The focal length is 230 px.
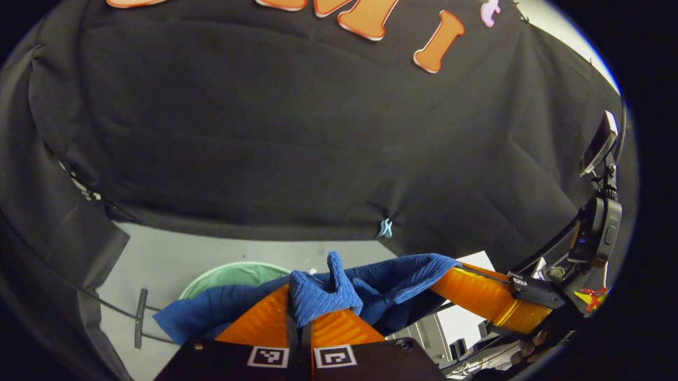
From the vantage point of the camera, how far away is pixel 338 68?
511 mm

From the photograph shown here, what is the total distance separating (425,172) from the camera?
91.7cm

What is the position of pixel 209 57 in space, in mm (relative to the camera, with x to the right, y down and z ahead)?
(-278, -346, 359)

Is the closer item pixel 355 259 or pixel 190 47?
pixel 190 47

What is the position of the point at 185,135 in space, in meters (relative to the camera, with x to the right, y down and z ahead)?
(-0.419, -0.176, 0.498)

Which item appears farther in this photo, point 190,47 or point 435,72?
point 435,72

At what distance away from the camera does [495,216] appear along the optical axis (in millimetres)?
989

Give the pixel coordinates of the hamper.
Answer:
(236, 276)

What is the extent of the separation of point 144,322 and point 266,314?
855 mm

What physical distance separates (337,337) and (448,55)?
2.602ft

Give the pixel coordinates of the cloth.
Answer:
[401, 278]

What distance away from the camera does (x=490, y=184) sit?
0.896 meters

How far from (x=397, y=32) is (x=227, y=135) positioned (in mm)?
591

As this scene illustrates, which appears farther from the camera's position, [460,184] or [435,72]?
[460,184]

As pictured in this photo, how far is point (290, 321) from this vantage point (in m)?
0.097

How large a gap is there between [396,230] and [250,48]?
1210 millimetres

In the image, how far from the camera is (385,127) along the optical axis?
0.729 meters

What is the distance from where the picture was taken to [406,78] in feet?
1.953

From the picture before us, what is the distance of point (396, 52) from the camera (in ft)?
1.698
